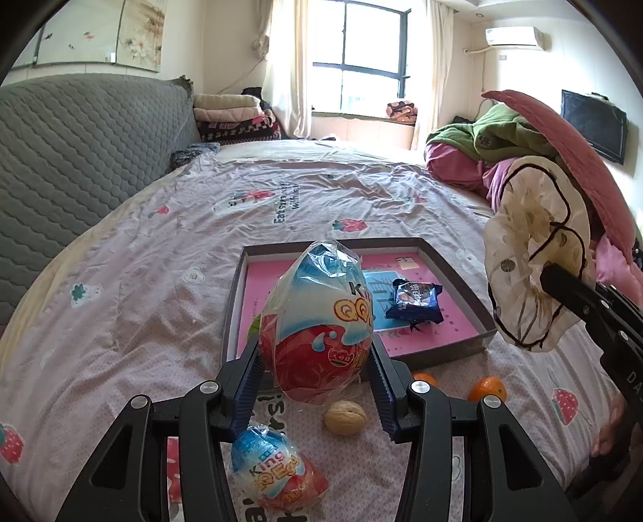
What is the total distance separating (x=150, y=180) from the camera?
87.0cm

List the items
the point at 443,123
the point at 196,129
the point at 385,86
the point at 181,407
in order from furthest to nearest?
1. the point at 385,86
2. the point at 443,123
3. the point at 196,129
4. the point at 181,407

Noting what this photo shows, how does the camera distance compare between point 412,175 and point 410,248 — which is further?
point 412,175

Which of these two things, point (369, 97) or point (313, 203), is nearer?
point (313, 203)

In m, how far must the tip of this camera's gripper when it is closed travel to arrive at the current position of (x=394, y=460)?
0.141

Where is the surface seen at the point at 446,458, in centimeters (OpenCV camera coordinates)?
(3.3, 4.8, 4.5)

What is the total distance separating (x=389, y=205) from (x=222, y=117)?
1584 mm

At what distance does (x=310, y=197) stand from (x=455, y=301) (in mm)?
431

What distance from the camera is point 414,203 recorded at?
1.969ft

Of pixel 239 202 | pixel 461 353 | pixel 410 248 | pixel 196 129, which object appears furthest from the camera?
pixel 196 129

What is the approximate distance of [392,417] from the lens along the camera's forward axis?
0.069 m

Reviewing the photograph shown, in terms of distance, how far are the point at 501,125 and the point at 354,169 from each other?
23.61 inches

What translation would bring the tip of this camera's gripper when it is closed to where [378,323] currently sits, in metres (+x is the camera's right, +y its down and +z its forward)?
(0.073, 0.023, 0.156)

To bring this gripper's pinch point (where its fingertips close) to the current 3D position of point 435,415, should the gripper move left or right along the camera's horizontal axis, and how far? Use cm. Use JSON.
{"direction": "right", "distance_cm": 3.7}

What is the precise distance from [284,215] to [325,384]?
0.479 meters

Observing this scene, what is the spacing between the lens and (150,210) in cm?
53.6

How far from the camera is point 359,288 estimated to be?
0.101m

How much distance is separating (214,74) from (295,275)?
2.989 m

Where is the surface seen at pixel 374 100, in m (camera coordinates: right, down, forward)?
(0.820, -2.532, 2.867)

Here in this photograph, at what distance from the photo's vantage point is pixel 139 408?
5.8 cm

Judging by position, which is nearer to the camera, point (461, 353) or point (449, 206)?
point (461, 353)

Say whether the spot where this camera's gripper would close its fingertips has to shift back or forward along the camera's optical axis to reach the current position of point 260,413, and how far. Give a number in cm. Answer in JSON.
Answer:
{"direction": "forward", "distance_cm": 6.5}

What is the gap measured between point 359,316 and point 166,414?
3.14 inches

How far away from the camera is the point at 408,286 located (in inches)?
11.94

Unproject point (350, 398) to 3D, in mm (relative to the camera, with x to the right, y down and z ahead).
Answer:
(31, 116, 211)

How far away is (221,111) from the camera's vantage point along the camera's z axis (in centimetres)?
143.9

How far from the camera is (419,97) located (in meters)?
2.331
